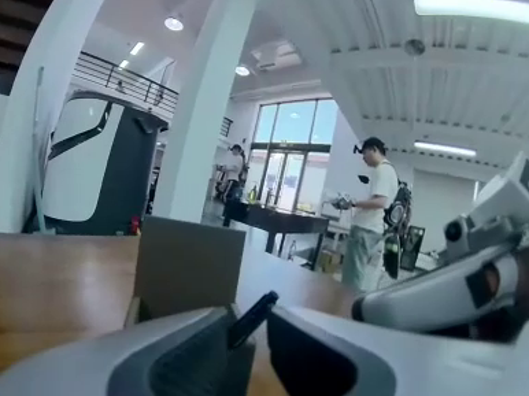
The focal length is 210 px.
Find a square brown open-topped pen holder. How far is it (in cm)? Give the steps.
Position in the image: (188, 263)
Edges: (135, 270), (237, 286)
Span in the image = √((237 − 135)² + (286 − 270)²) = 103 px
True span ≈ 8.2 cm
Distance from the camera = focal length × true span / span in the image = 210 × 8.2 / 103 = 16.7 cm
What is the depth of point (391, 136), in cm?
359.5
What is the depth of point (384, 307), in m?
0.08
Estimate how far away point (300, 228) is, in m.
1.46
